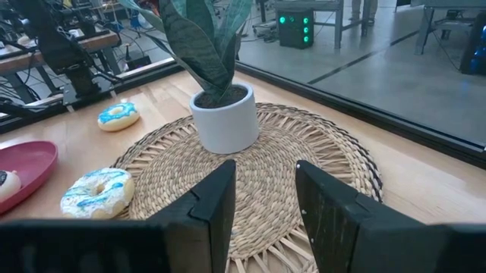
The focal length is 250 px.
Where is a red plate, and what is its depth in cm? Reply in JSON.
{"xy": [29, 158], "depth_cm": 44.3}
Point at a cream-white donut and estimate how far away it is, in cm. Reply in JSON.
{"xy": [99, 196], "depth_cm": 29.2}
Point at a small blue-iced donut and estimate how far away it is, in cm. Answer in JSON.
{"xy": [120, 114], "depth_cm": 49.5}
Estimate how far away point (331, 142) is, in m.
0.348
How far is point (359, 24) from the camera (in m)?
3.081
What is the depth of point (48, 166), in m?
0.383
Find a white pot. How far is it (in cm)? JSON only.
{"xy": [226, 124], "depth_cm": 34.1}
